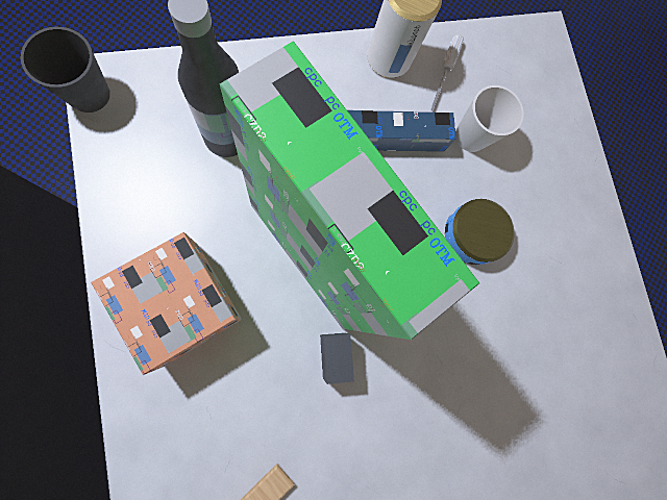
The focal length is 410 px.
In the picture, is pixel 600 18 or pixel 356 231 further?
pixel 600 18

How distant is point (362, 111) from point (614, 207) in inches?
15.72

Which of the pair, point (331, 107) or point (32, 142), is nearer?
point (331, 107)

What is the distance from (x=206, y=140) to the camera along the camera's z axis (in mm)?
500

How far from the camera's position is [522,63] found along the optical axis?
2.036ft

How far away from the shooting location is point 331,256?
0.956 ft

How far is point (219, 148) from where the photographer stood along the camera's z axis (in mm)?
511

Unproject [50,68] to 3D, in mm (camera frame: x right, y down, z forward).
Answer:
(-338, -217, 488)

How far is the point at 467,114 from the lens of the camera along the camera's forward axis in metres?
0.53

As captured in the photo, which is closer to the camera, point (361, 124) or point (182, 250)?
point (182, 250)

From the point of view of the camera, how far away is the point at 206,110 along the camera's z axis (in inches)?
16.47

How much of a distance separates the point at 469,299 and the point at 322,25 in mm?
1334

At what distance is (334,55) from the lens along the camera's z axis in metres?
0.58

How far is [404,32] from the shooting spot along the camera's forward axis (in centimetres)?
49.2

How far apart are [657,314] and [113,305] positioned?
1.77m

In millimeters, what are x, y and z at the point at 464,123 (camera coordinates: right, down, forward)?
(175, -169, 545)

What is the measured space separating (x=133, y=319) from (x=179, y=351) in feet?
0.19
